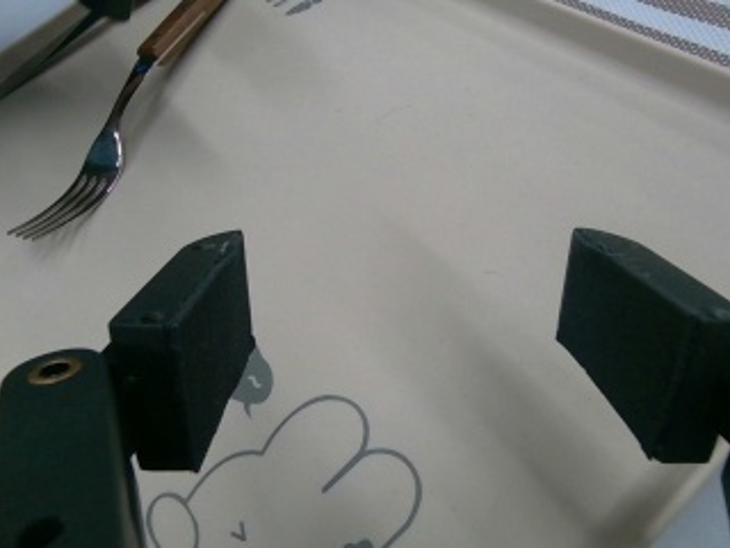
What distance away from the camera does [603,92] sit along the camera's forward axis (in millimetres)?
180

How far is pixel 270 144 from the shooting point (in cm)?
21.3

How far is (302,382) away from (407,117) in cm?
11.2

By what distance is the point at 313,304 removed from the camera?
17.0 cm

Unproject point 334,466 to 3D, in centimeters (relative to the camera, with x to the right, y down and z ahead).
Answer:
(-0.9, 5.5, 14.3)

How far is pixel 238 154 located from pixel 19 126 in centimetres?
14.4

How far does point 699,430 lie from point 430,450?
7.4cm

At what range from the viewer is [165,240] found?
0.662 feet

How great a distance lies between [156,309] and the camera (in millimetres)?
75

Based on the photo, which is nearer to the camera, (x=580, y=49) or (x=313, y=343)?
(x=313, y=343)

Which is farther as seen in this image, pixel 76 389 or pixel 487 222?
pixel 487 222

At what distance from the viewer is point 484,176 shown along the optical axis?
17.6cm

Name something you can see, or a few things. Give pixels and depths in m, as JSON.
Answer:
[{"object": "fork", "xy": [103, 149], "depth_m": 0.231}, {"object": "knife", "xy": [35, 60], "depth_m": 0.289}]

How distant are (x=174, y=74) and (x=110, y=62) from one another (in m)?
0.051

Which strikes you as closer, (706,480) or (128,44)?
(706,480)

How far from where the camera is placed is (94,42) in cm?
29.1

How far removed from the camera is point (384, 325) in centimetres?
16.0

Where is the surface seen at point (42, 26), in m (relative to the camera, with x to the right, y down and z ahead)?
(-0.189, -0.145, 0.290)
